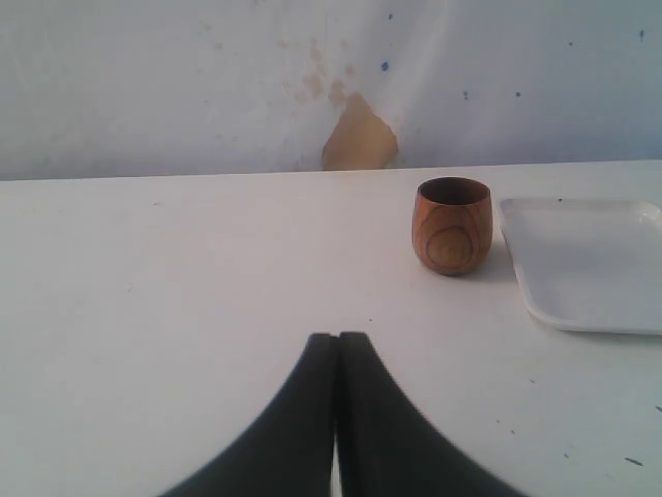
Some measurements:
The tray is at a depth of 49 cm.
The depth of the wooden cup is 45 cm.
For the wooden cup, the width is 7 cm.
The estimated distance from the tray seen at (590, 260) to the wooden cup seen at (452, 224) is 15 cm.
